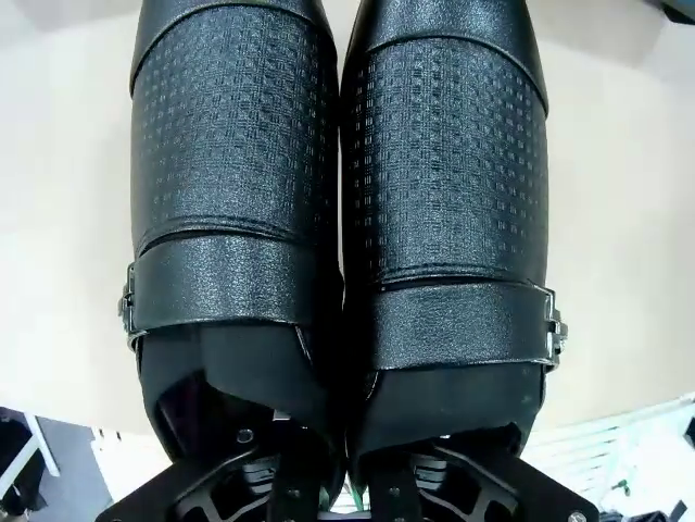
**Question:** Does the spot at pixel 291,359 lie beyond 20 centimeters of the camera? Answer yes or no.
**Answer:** no

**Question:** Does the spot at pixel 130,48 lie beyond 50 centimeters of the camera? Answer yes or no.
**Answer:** no

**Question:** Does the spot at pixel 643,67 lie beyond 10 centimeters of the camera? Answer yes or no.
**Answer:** yes

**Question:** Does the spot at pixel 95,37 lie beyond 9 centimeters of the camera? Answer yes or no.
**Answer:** yes

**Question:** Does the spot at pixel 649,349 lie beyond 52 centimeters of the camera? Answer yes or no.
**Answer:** no

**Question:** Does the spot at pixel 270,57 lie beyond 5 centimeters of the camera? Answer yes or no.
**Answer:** yes

